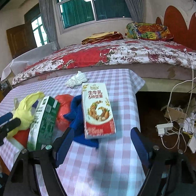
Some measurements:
Operator: what is distance of the crumpled dark blue cloth at pixel (76, 108) to the camera
(Unit: centimetres) Round it. Answer in JSON.
Robot: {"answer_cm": 20}
Operator: The crumpled red plastic bag at pixel (63, 108) and the green-and-white milk carton at pixel (43, 120): which is further from the camera? Answer in JSON.
Robot: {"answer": "crumpled red plastic bag"}
Operator: Checking: how far is the spot at (138, 54) from my camera right now (centimetres)? Round it. Answer in JSON.
Robot: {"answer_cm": 38}
Operator: hey which is further back, the spot at (117, 30) or the power strip at pixel (165, 128)
Answer in JSON.
Robot: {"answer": "spot at (117, 30)"}
Operator: closer one? the spot at (57, 150) / the spot at (123, 100)
Answer in JSON.
Robot: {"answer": "spot at (57, 150)"}
Operator: Depth reading at the spot at (113, 34) (centimetres)? Round it. Answer in JSON.
Robot: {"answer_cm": 85}
Operator: depth from camera for the spot at (115, 105)
(Unit: centimetres) Round it. Answer in JSON.
Robot: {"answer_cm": 24}
